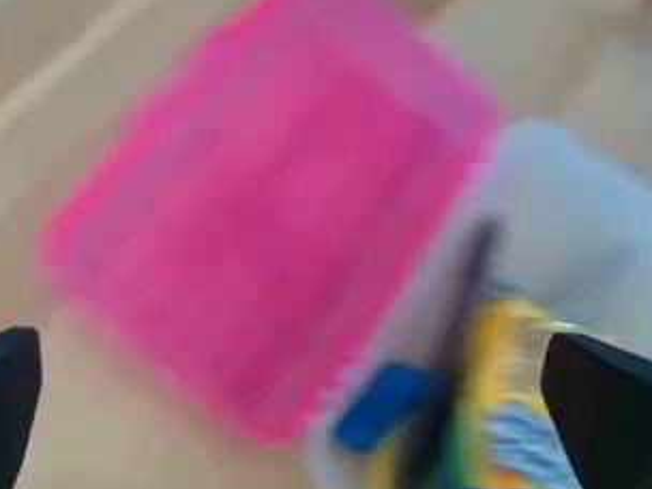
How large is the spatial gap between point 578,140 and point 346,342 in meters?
0.198

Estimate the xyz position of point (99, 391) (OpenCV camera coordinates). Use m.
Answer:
(-0.100, 0.065, 0.294)

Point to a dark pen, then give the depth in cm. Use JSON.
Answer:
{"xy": [475, 284], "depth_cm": 35.5}

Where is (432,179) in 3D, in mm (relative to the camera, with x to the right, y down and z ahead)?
(54, -34, 378)

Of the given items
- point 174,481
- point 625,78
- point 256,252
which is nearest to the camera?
point 174,481

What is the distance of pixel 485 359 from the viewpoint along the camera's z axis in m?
0.307

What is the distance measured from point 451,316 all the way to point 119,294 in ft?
0.522

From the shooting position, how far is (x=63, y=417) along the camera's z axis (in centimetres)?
28.6

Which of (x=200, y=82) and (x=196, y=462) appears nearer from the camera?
(x=196, y=462)

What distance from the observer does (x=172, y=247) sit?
32.1 cm

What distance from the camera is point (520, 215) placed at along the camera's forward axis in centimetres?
38.6

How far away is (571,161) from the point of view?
373 mm

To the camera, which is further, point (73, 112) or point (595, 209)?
point (595, 209)

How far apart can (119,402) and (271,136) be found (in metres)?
0.153

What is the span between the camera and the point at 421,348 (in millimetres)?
340

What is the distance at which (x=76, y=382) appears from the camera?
0.961 ft

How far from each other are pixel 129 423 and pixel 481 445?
0.483 ft

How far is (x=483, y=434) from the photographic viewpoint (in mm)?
293
